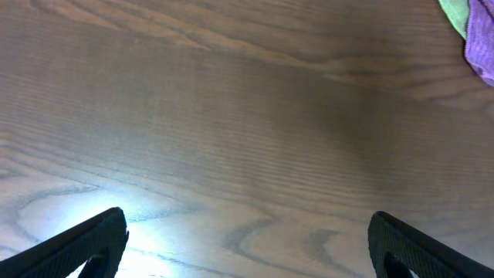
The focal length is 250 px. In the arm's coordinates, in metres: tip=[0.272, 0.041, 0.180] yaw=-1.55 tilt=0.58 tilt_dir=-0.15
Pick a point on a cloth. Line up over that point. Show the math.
Cloth: pixel (455, 14)
Going straight down, the gripper lands at: (226, 192)
Error right in the image ≈ 0.295 m
Error up in the image ≈ 0.229 m
Image right, in the arm's axes = (cos(yaw), sin(yaw)) = (cos(-1.55), sin(-1.55)) = (0.021, -1.000)
Image up, in the arm's axes = (-sin(yaw), cos(yaw)) = (1.000, 0.021)
Move = error right · image right + error up · image up = 0.295 · (0.021, -1.000) + 0.229 · (1.000, 0.021) = (0.235, -0.290) m
New position = tip + move = (0.272, 0.041) + (0.235, -0.290) = (0.507, -0.249) m
Length of the move = √(0.235² + (-0.290)²) = 0.373 m
Lined up to begin with (within 0.02 m)? 0.373 ≥ 0.02, so no
